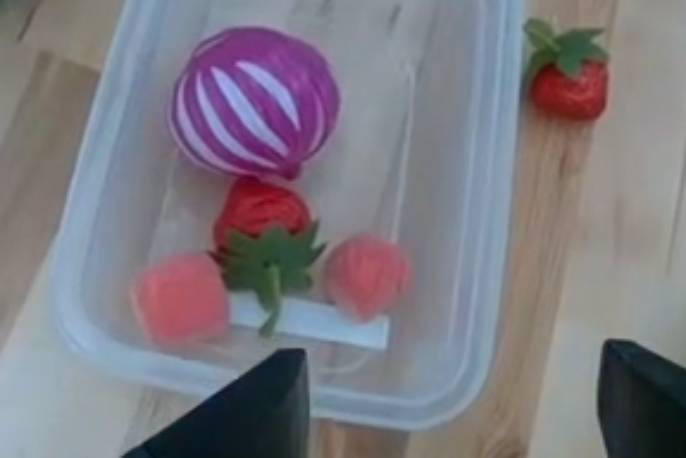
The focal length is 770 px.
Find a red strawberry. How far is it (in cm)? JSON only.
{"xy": [263, 218], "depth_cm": 23.6}
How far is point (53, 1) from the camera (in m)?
0.271
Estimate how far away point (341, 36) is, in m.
0.300
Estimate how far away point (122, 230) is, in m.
0.248
